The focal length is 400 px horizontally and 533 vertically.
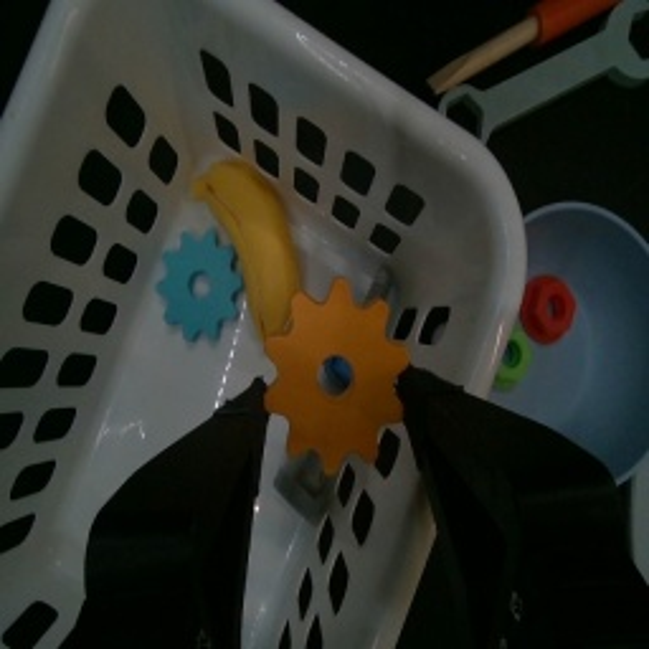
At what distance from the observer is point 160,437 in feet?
0.805

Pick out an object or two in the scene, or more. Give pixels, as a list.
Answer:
- orange gear (338, 371)
- blue gear (193, 280)
- white tray (102, 381)

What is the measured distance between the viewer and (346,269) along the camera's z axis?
0.828ft
